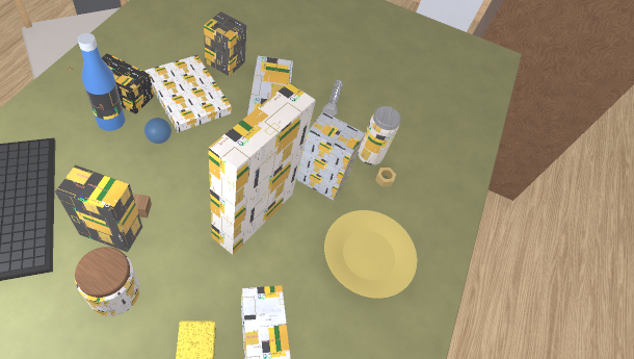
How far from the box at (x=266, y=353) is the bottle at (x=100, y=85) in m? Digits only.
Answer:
0.596
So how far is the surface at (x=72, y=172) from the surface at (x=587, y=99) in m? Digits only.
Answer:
1.747
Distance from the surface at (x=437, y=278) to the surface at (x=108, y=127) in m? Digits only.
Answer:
0.765
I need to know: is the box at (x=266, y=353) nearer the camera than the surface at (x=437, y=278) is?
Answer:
yes
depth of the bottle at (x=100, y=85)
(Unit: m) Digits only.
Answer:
0.878
